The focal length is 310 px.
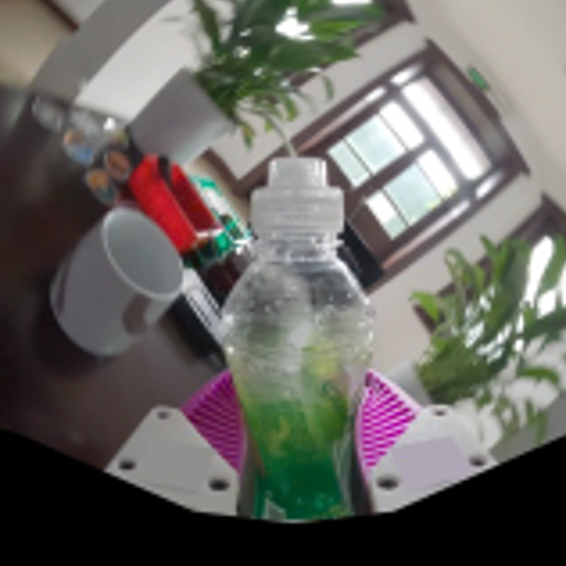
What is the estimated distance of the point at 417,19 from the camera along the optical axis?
220.8 cm

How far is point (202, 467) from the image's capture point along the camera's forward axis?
7.2cm

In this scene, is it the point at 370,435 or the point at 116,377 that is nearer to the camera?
the point at 370,435

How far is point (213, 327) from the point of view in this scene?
0.366 m

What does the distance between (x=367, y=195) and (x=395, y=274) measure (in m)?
0.884

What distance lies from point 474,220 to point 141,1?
3193 millimetres

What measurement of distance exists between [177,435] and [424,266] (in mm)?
3266

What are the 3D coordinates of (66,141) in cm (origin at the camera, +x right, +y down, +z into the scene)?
(-29.0, -17.1, 30.4)

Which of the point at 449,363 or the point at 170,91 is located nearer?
the point at 170,91

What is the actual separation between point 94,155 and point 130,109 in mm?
1105

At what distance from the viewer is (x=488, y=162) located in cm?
265.4

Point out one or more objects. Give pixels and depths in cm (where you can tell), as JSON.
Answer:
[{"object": "white cup", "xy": [134, 263], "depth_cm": 25.5}, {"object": "window", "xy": [403, 170]}, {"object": "clear plastic bottle", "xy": [295, 342]}]

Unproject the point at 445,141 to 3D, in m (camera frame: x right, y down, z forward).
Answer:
(1.734, -1.449, 2.741)

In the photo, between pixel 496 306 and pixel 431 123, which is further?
pixel 431 123

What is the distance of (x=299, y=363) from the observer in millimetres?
90

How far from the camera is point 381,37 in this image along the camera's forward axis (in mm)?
2420

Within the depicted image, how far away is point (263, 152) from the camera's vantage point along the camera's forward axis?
303.1 centimetres

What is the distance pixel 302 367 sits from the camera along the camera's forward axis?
9.0 centimetres
